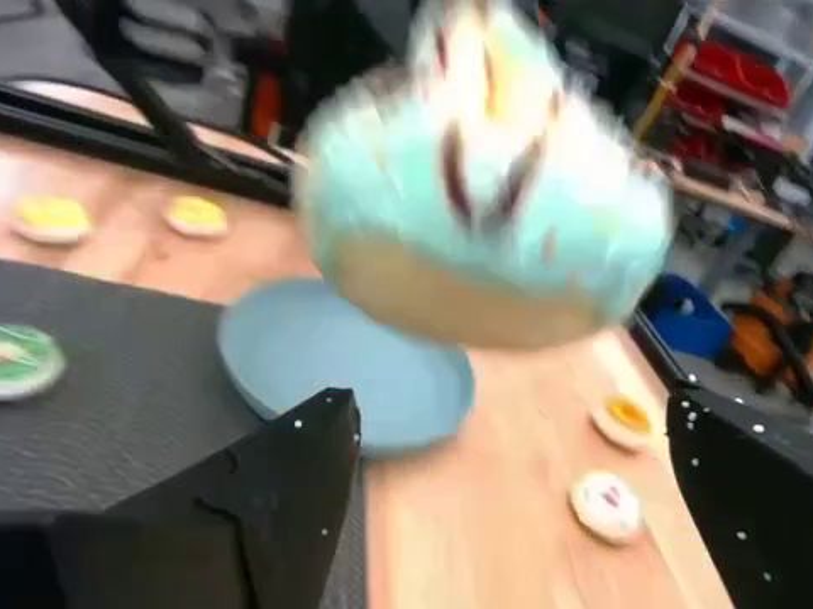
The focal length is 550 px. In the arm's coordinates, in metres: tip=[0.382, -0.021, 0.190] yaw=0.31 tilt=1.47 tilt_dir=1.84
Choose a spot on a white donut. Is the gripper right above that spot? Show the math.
White donut: at (605, 504)
Going straight down, the gripper lands: below the picture
Gap right in the picture: about 0.145 m
Gap up in the picture: about 0.172 m
Picture right, in the arm's axes = (cos(yaw), sin(yaw)) = (cos(0.31), sin(0.31)) = (0.952, 0.305)
Picture up, in the arm's axes = (-sin(yaw), cos(yaw)) = (-0.305, 0.952)
Move = gap right * picture right + gap up * picture up = 0.145 * (0.952, 0.305) + 0.172 * (-0.305, 0.952) = (0.086, 0.208) m
New position = tip + move = (0.382, -0.021) + (0.086, 0.208) = (0.468, 0.187) m
Length of the move = sqrt(0.086^2 + 0.208^2) = 0.225 m
Lined up (within 0.02 m)? 0.225 >= 0.02, so no
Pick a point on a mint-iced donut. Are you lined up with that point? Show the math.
Mint-iced donut: at (0, 362)
Going straight down, the gripper lands: below the picture
Gap right in the picture: about -0.207 m
Gap up in the picture: about 0.150 m
Picture right, in the arm's axes = (cos(yaw), sin(yaw)) = (cos(0.31), sin(0.31)) = (0.952, 0.305)
Picture up, in the arm's axes = (-sin(yaw), cos(yaw)) = (-0.305, 0.952)
Move = gap right * picture right + gap up * picture up = -0.207 * (0.952, 0.305) + 0.150 * (-0.305, 0.952) = (-0.243, 0.080) m
New position = tip + move = (0.382, -0.021) + (-0.243, 0.080) = (0.139, 0.059) m
Length of the move = sqrt((-0.243)^2 + 0.080^2) = 0.256 m
Lined up (within 0.02 m)? 0.256 >= 0.02, so no
